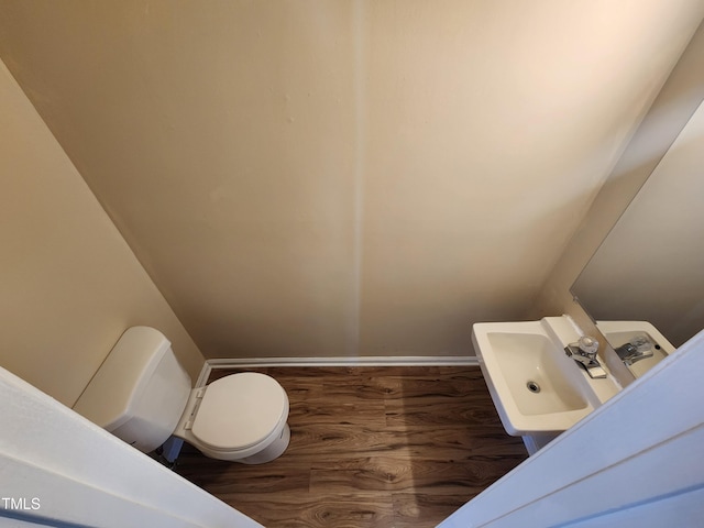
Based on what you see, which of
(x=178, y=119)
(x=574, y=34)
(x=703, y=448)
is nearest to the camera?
(x=703, y=448)

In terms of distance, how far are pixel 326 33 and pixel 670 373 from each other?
0.93 meters

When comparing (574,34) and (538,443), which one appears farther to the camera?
(538,443)

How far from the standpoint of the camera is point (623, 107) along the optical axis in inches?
34.6

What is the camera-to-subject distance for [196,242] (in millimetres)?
1244

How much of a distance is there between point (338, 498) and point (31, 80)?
185 centimetres

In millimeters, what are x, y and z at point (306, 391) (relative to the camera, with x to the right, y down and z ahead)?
(-266, 739, 1750)

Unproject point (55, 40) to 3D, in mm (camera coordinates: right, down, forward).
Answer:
(-760, -574, 771)

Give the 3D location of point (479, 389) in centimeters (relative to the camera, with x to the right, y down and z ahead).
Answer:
(72, 72, 171)

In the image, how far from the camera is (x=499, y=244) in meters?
1.25

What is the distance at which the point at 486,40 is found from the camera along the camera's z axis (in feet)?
2.54

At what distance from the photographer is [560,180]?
1.04 m

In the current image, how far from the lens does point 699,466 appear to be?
30 centimetres

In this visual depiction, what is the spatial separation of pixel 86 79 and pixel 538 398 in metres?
1.83

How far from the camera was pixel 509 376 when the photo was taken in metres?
1.22

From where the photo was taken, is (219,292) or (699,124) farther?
(219,292)

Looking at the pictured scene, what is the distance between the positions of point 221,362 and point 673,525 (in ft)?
6.35

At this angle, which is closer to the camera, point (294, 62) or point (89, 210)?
point (294, 62)

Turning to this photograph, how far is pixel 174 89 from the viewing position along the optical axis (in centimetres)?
86

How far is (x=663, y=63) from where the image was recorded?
31.9 inches

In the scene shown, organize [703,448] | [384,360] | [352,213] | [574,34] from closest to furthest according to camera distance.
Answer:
[703,448] < [574,34] < [352,213] < [384,360]

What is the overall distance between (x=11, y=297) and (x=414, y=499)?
165 cm

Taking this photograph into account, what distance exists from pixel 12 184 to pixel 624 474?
143 cm
